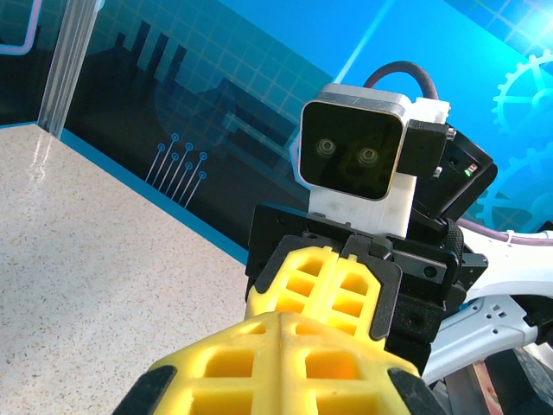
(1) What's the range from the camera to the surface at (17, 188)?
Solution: about 22.0 in
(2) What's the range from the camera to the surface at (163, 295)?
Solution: about 21.5 in
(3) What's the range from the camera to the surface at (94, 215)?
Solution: about 23.7 in
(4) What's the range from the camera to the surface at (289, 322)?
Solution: about 3.2 in
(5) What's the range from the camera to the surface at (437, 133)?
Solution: about 5.1 in
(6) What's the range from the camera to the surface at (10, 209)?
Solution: about 20.3 in
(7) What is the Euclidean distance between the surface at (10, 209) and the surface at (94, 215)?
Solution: about 4.8 in
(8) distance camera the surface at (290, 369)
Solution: about 2.4 in
